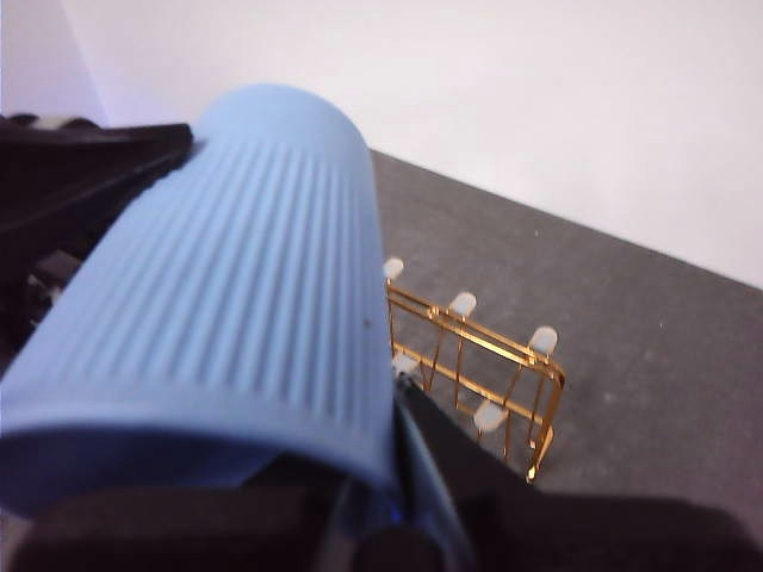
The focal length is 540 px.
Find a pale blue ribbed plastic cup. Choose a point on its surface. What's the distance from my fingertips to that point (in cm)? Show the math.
Where the fingertips would meet: at (395, 413), depth ~ 12.3 cm
Pale blue ribbed plastic cup: at (252, 297), depth ~ 10.0 cm
Ahead = object depth - fingertip depth = 10.0 - 12.3 = -2.3 cm
Right of the fingertips ~ -2.7 cm
Down from the fingertips ~ -2.7 cm
Total distance = sqrt(ahead**2 + right**2 + down**2) = sqrt((-2.3)**2 + (-2.7)**2 + (-2.7)**2) = 4.5 cm
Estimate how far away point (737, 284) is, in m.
0.704
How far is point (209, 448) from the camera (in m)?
0.146
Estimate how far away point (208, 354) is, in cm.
8.8
